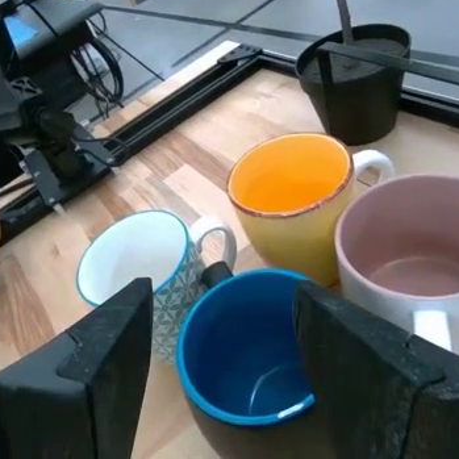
Do you need to move left to be aligned with the blue mug? True or false?
Answer:
False
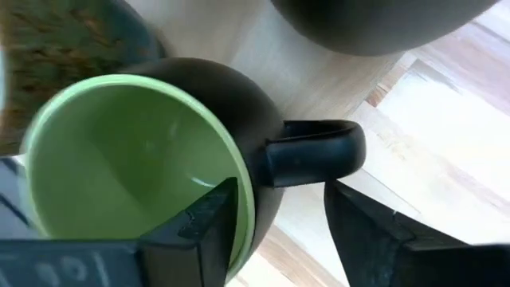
Do you need to move left to be aligned with the green mug? True or false?
Answer:
True
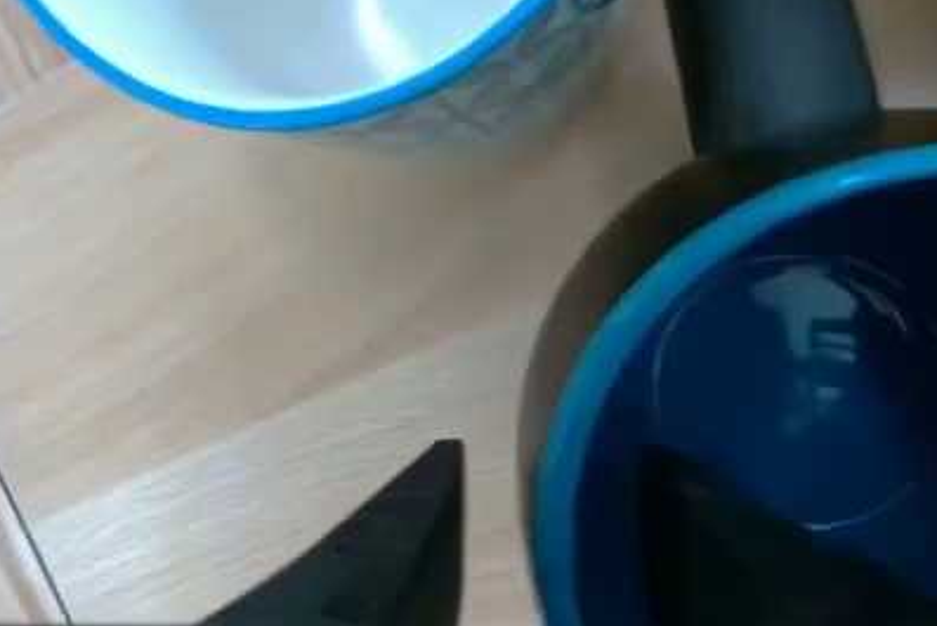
Do you need to move left to be aligned with the dark blue mug at <850, 390>? True or false?
Answer:
False
